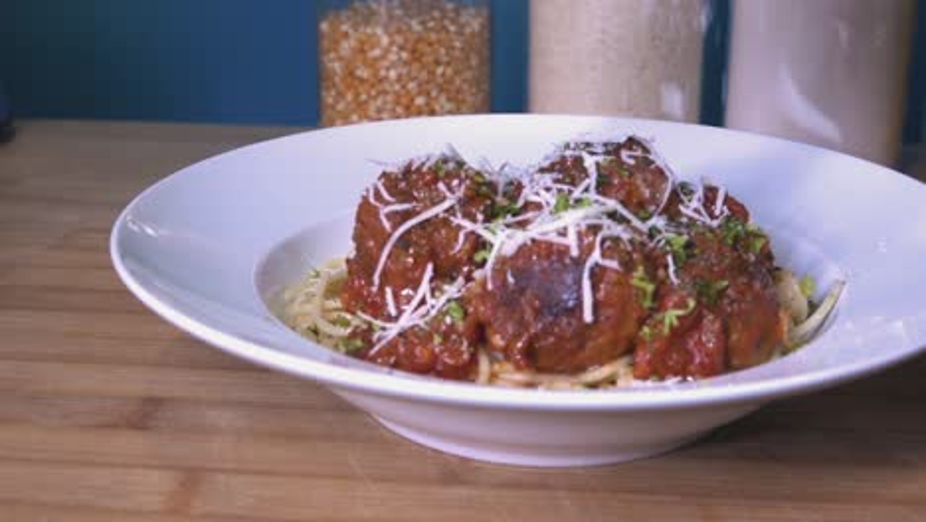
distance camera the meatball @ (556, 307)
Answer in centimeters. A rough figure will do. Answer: Depth: 57 centimeters.
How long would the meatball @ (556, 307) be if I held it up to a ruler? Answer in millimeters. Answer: It comes to about 53 millimeters.
